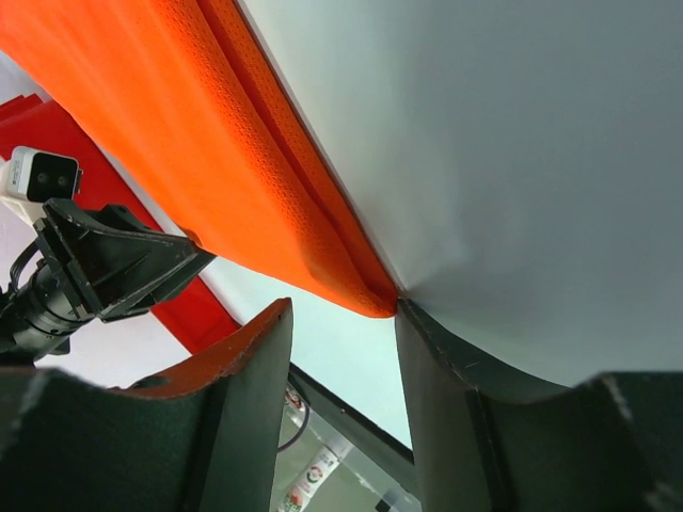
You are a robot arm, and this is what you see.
Question: In the actual world, point (559, 131) is how far from point (284, 468)? Round it. Reply in plain English.
Answer: Approximately 0.97 m.

Question: farther from camera: point (289, 129) than point (559, 131)? Yes or no?
Answer: yes

Question: the camera and point (360, 322) less than 0.1 m apart? Yes or no?
Answer: no

Question: Check: point (603, 305) nearer than 0.044 m to camera? Yes or no?
Answer: no

Question: How far from the camera would you say point (401, 287) is? Round it. Reply in plain English.
Answer: It's roughly 0.15 m from the lens.

Question: Can you tell how far point (284, 468) is from the camera? Round it. Reply in plain English.
Answer: About 0.90 m.

Question: What's the range from the camera to point (617, 194)? Round it. Reply in plain English.
Answer: Estimated at 0.07 m.

Question: What's the straight distance from point (617, 194) over to point (360, 322)? Round it. Reply in plain English.
Answer: Looks like 0.15 m.

